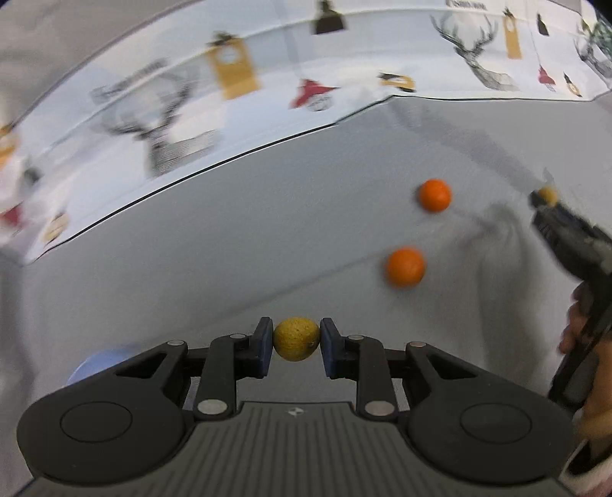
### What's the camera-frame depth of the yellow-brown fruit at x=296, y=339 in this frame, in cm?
approximately 13.0 cm

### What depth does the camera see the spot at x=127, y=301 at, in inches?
approximately 11.2 in

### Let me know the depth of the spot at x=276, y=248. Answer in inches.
approximately 11.4 in

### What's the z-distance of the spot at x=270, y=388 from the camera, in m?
approximately 0.235 m

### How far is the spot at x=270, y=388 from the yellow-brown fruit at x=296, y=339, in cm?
approximately 13.4 cm

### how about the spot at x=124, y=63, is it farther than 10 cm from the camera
yes

